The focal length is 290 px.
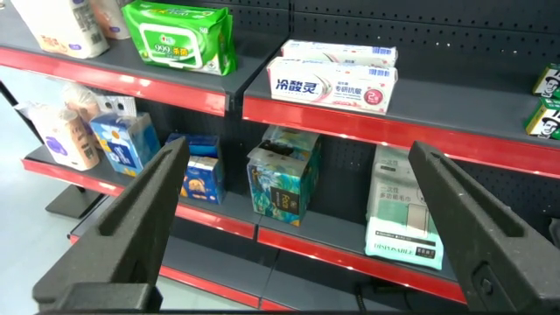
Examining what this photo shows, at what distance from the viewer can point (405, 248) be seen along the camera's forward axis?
0.64 m

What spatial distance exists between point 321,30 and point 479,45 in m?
0.31

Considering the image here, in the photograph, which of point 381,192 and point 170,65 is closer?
point 170,65

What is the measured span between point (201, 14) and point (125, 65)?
185 mm

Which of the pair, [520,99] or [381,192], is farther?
[381,192]

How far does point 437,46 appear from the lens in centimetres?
57.6

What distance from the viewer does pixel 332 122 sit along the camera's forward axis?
1.447ft

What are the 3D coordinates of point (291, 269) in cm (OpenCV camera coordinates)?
(4.2, 35.6, 96.1)

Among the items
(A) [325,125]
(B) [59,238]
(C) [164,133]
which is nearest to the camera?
(A) [325,125]

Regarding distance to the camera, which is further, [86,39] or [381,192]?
[381,192]

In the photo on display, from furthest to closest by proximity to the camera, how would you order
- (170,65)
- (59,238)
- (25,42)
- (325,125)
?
1. (59,238)
2. (25,42)
3. (170,65)
4. (325,125)

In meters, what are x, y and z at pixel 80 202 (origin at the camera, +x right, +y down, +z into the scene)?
(-0.871, 0.171, 1.253)

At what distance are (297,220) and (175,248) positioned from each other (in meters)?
0.53

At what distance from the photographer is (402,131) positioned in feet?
1.37

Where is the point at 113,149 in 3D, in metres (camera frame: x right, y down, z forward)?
(-0.440, -0.038, 0.757)

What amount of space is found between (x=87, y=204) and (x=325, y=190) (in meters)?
1.07

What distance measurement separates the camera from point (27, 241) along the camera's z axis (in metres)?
1.14

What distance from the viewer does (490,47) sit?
0.55m

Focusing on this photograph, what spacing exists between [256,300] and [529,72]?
87.8 centimetres

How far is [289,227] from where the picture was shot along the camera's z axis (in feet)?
2.32

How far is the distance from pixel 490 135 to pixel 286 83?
0.29 m

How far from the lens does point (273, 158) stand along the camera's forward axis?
24.48 inches

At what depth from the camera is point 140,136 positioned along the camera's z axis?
741 millimetres
